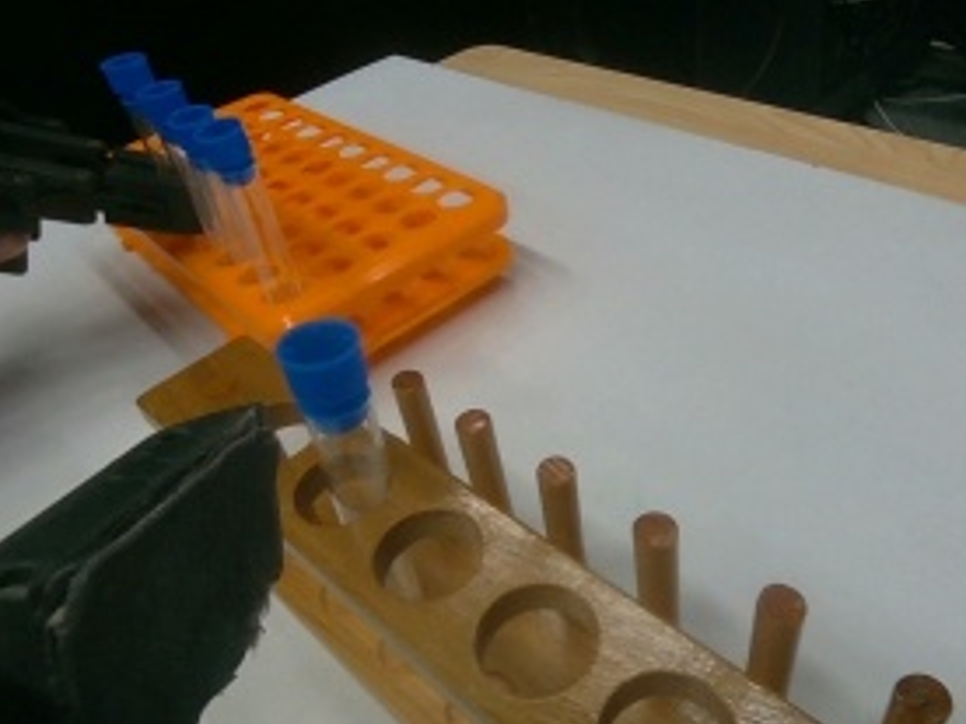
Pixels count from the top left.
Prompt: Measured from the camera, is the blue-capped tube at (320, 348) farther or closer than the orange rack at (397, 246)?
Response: closer

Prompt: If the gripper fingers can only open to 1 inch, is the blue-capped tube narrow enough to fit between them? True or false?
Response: True

